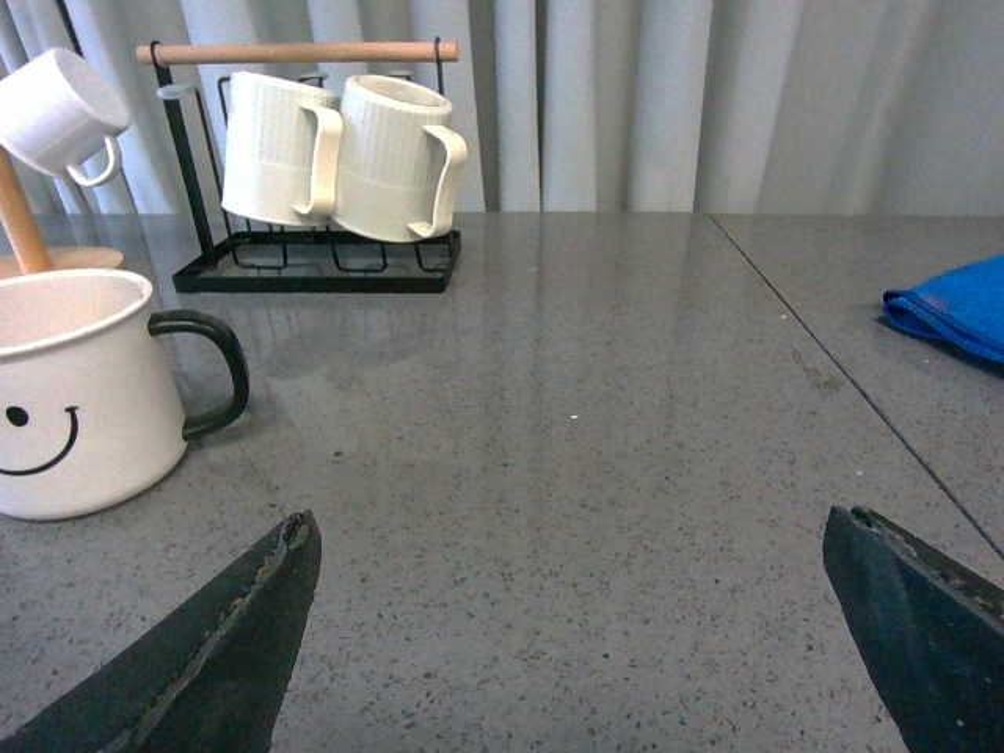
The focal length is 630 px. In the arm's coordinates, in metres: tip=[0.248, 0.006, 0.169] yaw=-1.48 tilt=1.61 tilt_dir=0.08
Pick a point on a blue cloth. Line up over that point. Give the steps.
Blue cloth: pixel (957, 306)
Where the gripper would land: below the picture
Gap right in the picture ≈ 0.284 m
Gap up in the picture ≈ 0.299 m
Picture right, in the arm's axes = (cos(yaw), sin(yaw)) = (cos(-1.48), sin(-1.48)) = (0.091, -0.996)
Picture up, in the arm's axes = (-sin(yaw), cos(yaw)) = (0.996, 0.091)
Move = gap right × picture right + gap up × picture up = 0.284 × (0.091, -0.996) + 0.299 × (0.996, 0.091) = (0.324, -0.256) m
New position = tip + move = (0.248, 0.006) + (0.324, -0.256) = (0.572, -0.250) m
Distance to move = √(0.324² + (-0.256)²) = 0.413 m
Lined up already (within 0.02 m)? 0.413 ≥ 0.02, so no
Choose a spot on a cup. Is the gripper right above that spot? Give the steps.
Cup: pixel (79, 394)
Where the gripper would land: below the picture
Gap right in the picture ≈ -0.177 m
Gap up in the picture ≈ 0.137 m
Picture right, in the arm's axes = (cos(yaw), sin(yaw)) = (cos(-1.48), sin(-1.48)) = (0.091, -0.996)
Picture up, in the arm's axes = (-sin(yaw), cos(yaw)) = (0.996, 0.091)
Move = gap right × picture right + gap up × picture up = -0.177 × (0.091, -0.996) + 0.137 × (0.996, 0.091) = (0.120, 0.189) m
New position = tip + move = (0.248, 0.006) + (0.120, 0.189) = (0.368, 0.195) m
Distance to move = √(0.120² + 0.189²) = 0.224 m
Lined up (within 0.02 m)? 0.224 ≥ 0.02, so no
